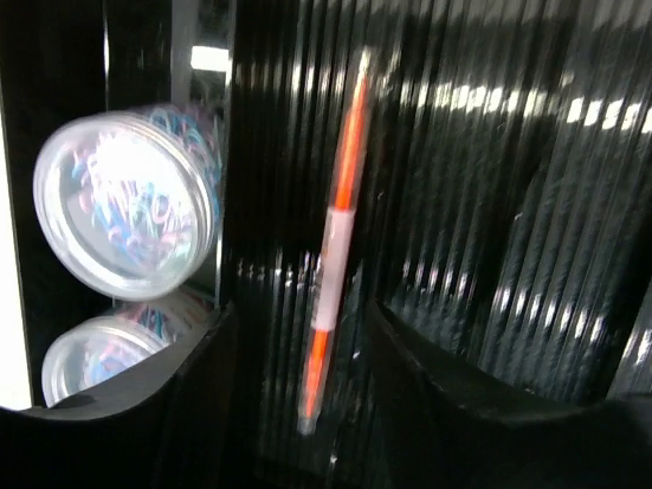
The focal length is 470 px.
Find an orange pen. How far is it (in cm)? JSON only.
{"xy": [350, 153], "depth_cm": 15.5}
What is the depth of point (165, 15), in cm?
17.0
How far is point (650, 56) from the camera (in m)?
0.127
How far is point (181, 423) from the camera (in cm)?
8.1
